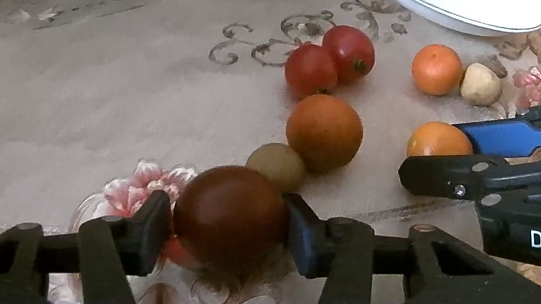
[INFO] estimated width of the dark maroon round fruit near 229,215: 3.5 cm.
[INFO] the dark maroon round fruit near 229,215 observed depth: 11.7 cm.
